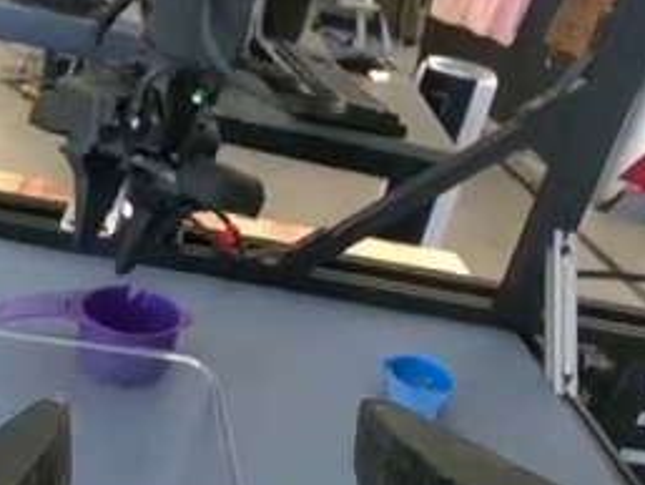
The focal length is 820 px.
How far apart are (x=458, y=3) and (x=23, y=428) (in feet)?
17.841

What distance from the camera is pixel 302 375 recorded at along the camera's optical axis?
640mm

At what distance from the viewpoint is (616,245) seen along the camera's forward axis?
151.83 inches

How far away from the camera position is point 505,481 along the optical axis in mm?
84

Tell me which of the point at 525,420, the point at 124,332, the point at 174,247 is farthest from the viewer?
the point at 174,247

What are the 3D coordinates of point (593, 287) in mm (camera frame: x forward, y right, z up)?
(952, 281, -51)

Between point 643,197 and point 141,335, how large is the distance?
412.9 centimetres

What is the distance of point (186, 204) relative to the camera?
21.48 inches

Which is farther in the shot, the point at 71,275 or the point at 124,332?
the point at 71,275

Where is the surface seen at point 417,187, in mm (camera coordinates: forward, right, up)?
(765, 79, 48)

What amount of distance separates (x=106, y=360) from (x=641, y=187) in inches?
164.64

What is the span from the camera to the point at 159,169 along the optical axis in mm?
527

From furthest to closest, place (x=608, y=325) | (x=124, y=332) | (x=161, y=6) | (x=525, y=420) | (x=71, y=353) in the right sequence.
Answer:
(x=608, y=325), (x=525, y=420), (x=124, y=332), (x=161, y=6), (x=71, y=353)

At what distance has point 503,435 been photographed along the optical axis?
0.640 m

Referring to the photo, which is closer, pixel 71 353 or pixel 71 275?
pixel 71 353

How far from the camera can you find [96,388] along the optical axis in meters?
0.427

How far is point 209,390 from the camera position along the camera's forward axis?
414mm

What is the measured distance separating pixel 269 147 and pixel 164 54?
0.645 metres

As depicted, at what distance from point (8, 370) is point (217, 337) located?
0.262m

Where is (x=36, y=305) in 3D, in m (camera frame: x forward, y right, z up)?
(0.553, -0.204, -0.044)

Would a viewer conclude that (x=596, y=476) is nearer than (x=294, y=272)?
Yes

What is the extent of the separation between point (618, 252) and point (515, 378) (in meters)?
3.193

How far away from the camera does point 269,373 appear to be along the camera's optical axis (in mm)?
630
